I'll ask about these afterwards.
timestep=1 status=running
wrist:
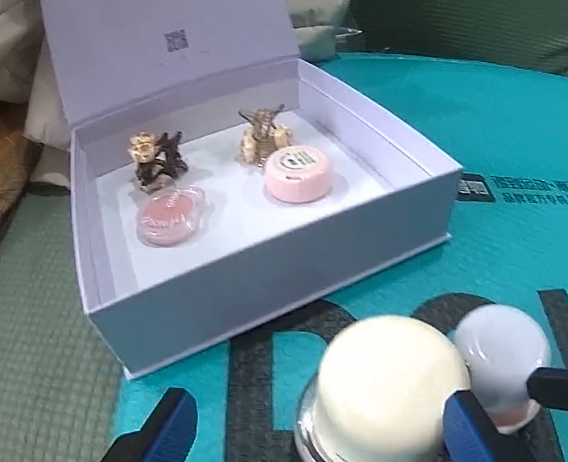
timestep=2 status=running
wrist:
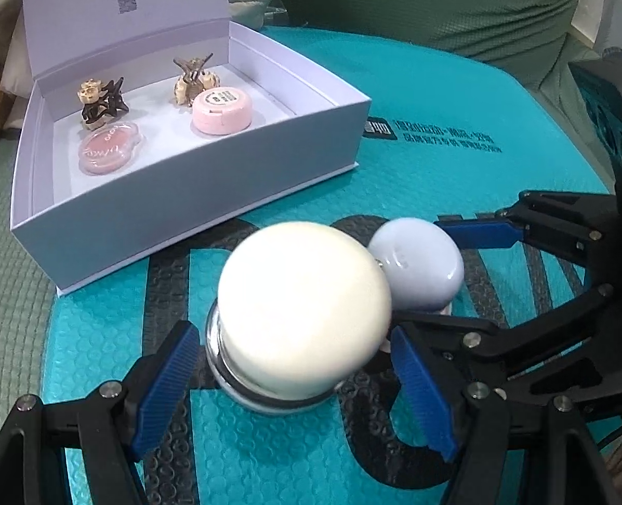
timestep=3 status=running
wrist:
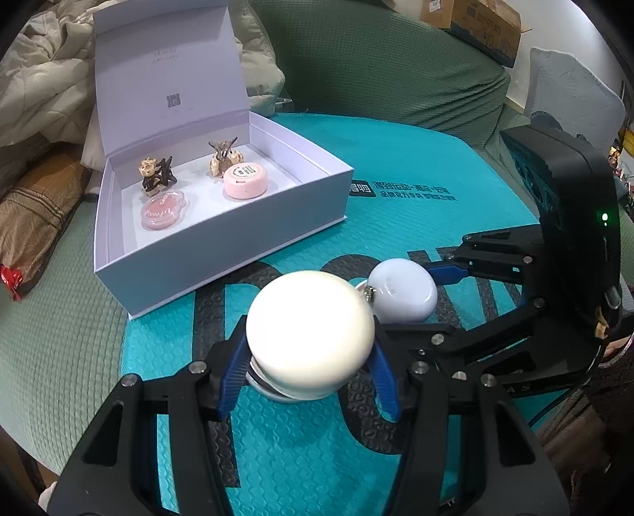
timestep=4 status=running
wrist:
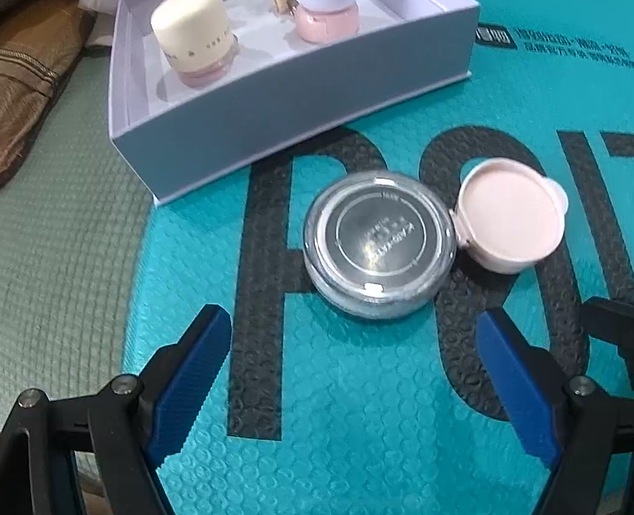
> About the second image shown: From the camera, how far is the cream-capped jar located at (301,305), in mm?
85 millimeters
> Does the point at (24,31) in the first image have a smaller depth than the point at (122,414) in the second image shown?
no
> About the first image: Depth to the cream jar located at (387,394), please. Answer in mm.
116 millimeters
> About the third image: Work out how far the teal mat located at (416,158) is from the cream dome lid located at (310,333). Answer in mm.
412 millimeters
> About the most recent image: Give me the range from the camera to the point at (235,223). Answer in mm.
192 millimeters
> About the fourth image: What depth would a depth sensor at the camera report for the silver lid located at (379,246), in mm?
149 millimeters
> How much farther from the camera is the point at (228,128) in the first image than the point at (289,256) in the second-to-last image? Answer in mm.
175 millimeters
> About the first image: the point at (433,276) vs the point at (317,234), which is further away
the point at (433,276)
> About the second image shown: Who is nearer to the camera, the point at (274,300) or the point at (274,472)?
the point at (274,300)
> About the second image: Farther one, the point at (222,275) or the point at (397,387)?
the point at (397,387)
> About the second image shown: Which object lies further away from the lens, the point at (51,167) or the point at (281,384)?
the point at (51,167)
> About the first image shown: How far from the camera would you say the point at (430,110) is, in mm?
404 millimeters
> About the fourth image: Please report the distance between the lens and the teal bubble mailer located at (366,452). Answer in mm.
141 millimeters
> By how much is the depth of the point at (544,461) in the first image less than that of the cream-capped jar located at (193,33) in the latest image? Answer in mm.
44 millimeters
